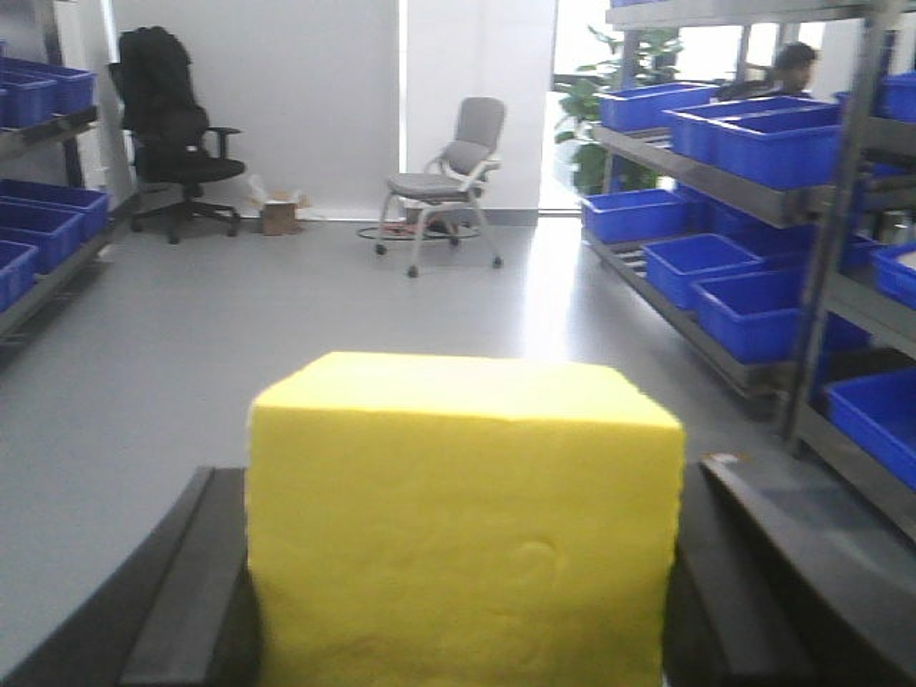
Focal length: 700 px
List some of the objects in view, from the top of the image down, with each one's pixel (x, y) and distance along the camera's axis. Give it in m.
- blue plastic bin: [73, 88]; 2.985 m
- blue plastic bin: [30, 99]; 2.580 m
- blue plastic bin: [899, 99]; 1.785 m
- blue plastic bin: [692, 135]; 2.574 m
- blue plastic bin: [790, 149]; 2.123 m
- blue plastic bin: [92, 206]; 3.110 m
- gray metal shelf: [777, 208]; 2.094 m
- blue plastic bin: [637, 215]; 3.506 m
- blue plastic bin: [65, 242]; 2.811 m
- blue plastic bin: [17, 261]; 2.375 m
- blue plastic bin: [673, 266]; 2.947 m
- gray metal shelf: [47, 285]; 2.660 m
- blue plastic bin: [756, 317]; 2.207 m
- gray metal shelf: [749, 381]; 2.229 m
- blue plastic bin: [876, 412]; 2.006 m
- gray metal shelf: [873, 481]; 1.830 m

